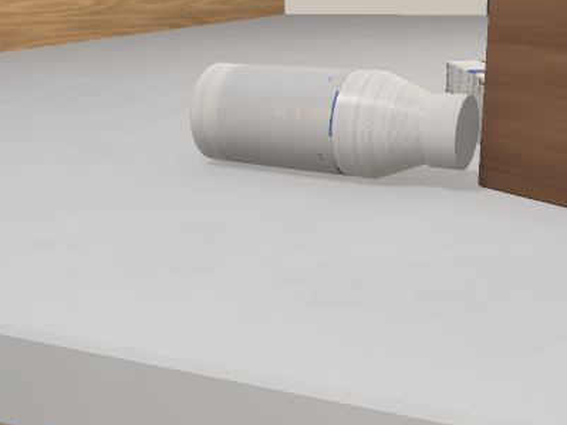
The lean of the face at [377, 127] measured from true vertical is 8°.
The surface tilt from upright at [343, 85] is 52°.
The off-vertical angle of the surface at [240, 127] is 4°.
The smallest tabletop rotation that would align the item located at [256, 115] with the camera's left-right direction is 30°.
